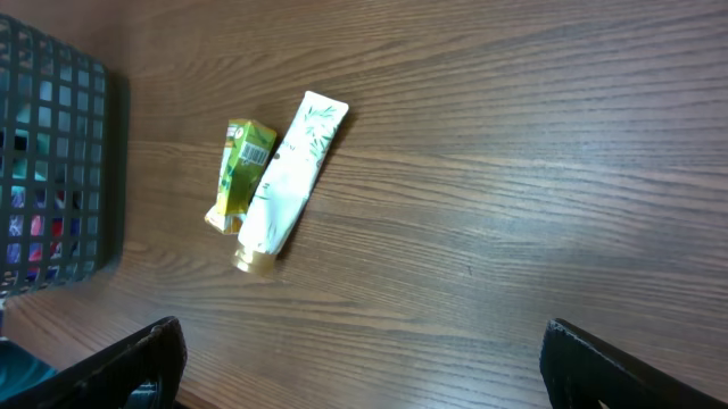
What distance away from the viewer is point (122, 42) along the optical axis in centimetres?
63.6

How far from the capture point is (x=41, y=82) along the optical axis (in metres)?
0.494

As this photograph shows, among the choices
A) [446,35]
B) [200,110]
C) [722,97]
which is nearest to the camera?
[722,97]

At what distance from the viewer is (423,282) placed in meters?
0.365

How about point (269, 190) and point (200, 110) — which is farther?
point (200, 110)

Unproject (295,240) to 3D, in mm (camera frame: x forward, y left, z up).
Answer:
(440, 78, -45)

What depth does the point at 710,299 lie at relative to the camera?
0.874 feet

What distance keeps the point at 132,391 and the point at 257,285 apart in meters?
0.401

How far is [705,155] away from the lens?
0.273m

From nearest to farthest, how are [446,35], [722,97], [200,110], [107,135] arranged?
[722,97] < [446,35] < [200,110] < [107,135]

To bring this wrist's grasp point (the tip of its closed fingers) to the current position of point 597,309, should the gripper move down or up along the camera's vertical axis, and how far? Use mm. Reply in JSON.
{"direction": "down", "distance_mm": 52}

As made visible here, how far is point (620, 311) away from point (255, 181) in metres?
0.376

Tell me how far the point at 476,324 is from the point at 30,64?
2.082 ft

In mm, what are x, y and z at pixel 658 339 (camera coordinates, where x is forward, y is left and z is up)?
(279, -227, -104)

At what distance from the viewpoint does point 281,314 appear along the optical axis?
442 millimetres

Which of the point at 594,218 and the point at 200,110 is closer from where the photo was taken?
the point at 594,218

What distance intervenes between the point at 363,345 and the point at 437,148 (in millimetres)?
220

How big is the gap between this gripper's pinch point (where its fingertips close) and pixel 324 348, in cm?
34.5

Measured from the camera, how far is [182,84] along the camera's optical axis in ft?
1.817

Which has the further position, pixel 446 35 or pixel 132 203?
pixel 132 203

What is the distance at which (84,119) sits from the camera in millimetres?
546

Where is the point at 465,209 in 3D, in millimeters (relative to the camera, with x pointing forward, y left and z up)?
(351, -100, -6)

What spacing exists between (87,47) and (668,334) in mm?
942

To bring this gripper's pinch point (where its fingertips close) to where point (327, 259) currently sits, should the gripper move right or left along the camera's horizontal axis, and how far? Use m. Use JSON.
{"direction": "left", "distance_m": 0.038}

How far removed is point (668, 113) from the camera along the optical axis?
284mm

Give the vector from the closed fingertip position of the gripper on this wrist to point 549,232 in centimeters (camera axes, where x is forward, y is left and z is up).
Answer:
(22.2, -16.4, 0.9)

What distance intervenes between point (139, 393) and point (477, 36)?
37.9 centimetres
